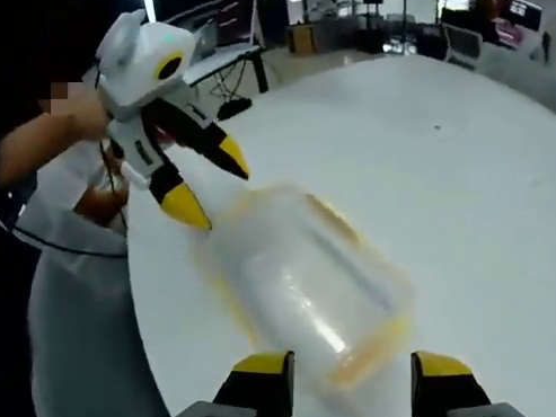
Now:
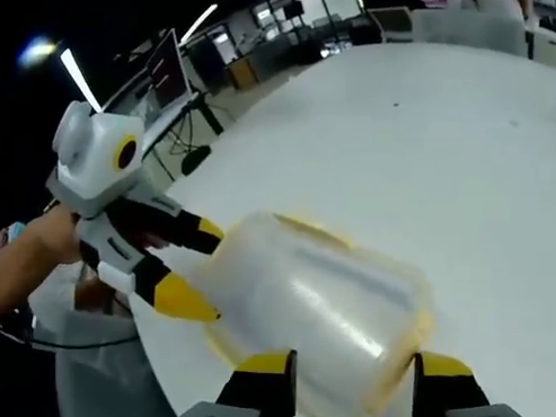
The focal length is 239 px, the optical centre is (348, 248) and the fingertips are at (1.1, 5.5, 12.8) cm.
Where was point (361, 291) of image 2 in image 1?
[357, 282]
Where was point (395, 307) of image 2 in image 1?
[381, 305]
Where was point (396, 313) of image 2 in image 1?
[377, 313]
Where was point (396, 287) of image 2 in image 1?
[385, 291]
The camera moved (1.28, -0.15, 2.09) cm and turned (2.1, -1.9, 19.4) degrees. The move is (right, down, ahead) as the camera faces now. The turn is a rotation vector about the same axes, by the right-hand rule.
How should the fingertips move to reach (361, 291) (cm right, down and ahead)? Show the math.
Same point in image 1: (357, 282)
Lens distortion: too large to triangulate
Depth: about 19.5 cm
Right of the camera = (x - centre x) * depth / focal length = (361 - 348) * 19.5 / 239 = 1.1 cm
Down from the camera = (y - centre y) * depth / focal length = (291 - 248) * 19.5 / 239 = 3.5 cm
Offset = (right, down, depth) - fingertips = (1.1, 3.5, 19.5) - (1.1, 5.5, 12.8) = (0.0, -2.0, 6.7) cm
If I closed now, would that point be between the fingertips? no
